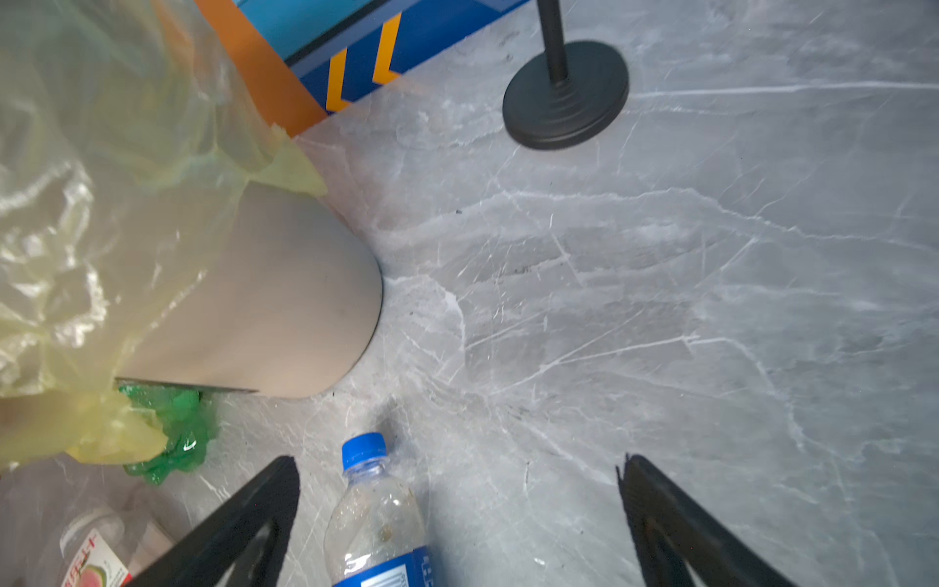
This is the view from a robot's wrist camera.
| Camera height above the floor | 0.24 m |
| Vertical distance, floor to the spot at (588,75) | 0.02 m |
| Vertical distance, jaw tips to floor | 0.14 m |
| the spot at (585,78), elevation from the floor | 0.02 m |
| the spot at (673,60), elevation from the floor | 0.00 m |
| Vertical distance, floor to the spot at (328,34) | 0.07 m |
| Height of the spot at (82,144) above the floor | 0.22 m |
